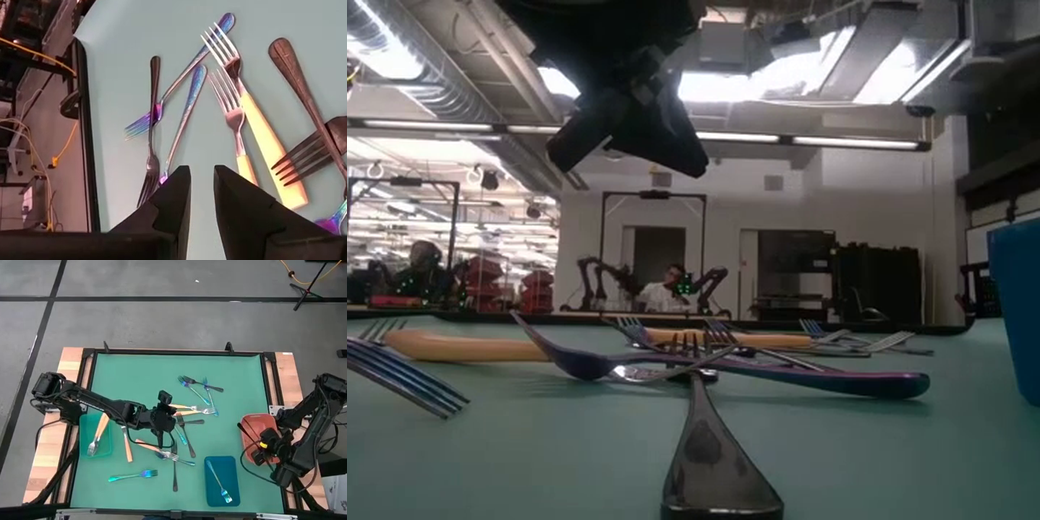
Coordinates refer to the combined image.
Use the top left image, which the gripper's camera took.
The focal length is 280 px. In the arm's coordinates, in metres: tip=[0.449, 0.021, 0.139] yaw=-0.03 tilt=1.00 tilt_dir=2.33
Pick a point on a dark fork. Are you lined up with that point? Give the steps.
Dark fork: at (321, 127)
Where the gripper would land, going straight down: (334, 190)
Gap right in the image: about 0.000 m
Gap up in the image: about 0.048 m
Image right, in the arm's axes = (cos(yaw), sin(yaw)) = (cos(-0.03), sin(-0.03)) = (1.000, -0.030)
Image up, in the arm's axes = (-sin(yaw), cos(yaw)) = (0.030, 1.000)
Move = gap right * image right + gap up * image up = 0.000 * (1.000, -0.030) + 0.048 * (0.030, 1.000) = (0.001, 0.048) m
New position = tip + move = (0.449, 0.021) + (0.001, 0.048) = (0.450, 0.069) m
Length of the move = sqrt(0.001^2 + 0.048^2) = 0.048 m
Lined up (within 0.02 m)? 0.048 >= 0.02, so no
